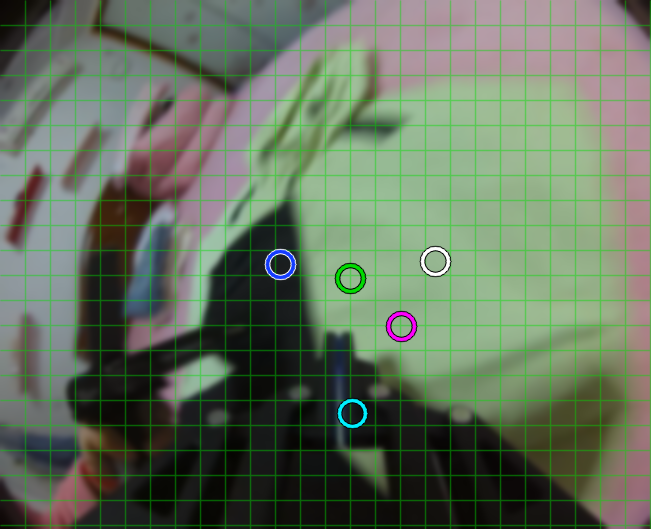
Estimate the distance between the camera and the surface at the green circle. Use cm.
It's roughly 18.6 cm from the lens.

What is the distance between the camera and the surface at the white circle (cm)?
Around 14.6 cm.

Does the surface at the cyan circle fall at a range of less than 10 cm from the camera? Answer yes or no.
Yes.

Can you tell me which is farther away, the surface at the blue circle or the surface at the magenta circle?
Probably the surface at the blue circle.

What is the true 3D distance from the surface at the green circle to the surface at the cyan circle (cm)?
My estimate is 12.0 cm.

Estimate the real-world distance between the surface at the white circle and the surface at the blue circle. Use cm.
Approximately 14.9 cm.

